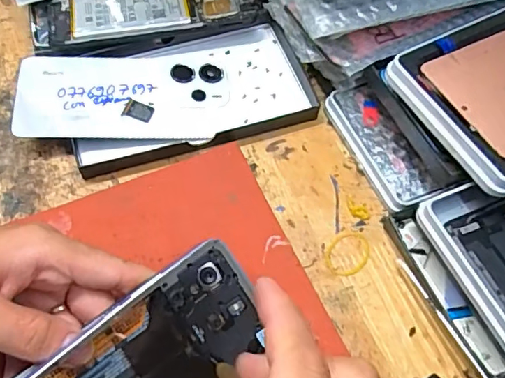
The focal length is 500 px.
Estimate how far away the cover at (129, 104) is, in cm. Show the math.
Edge pixels: (13, 104), (219, 110)
Actual size ≈ 15.4 cm
Size in pixels = √((219 - 13)² + (110 - 104)²) = 206 px
Depth = focal length × actual size / size in pixels = 500 × 15.4 / 206 = 37.4 cm
